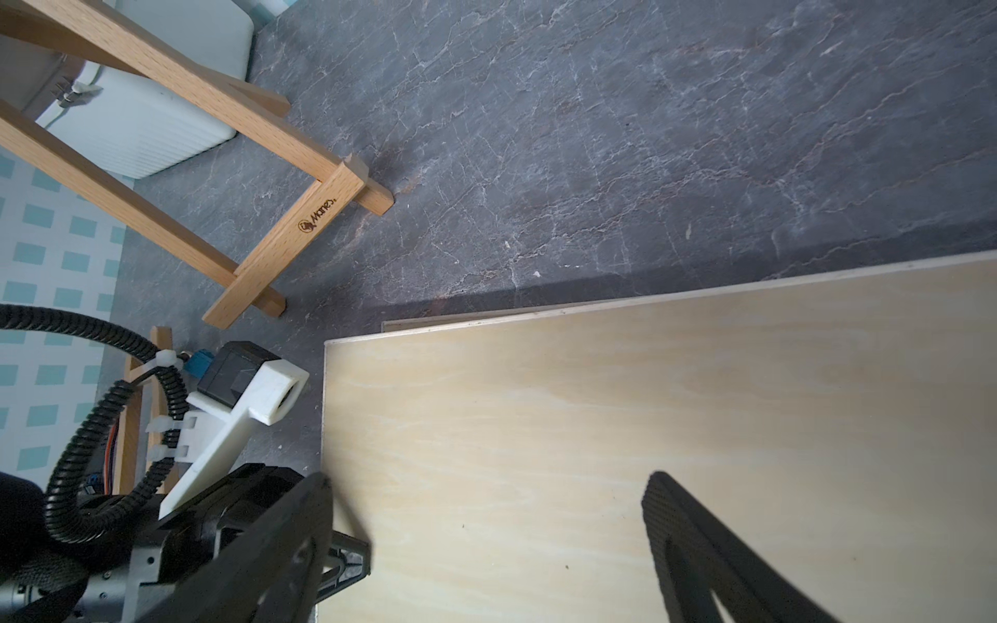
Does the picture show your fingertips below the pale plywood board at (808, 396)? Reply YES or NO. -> YES.
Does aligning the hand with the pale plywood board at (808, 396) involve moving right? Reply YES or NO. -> YES
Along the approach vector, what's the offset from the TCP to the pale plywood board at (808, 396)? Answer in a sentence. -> The along-axis distance from the fingertips to the pale plywood board at (808, 396) works out to 55 mm.
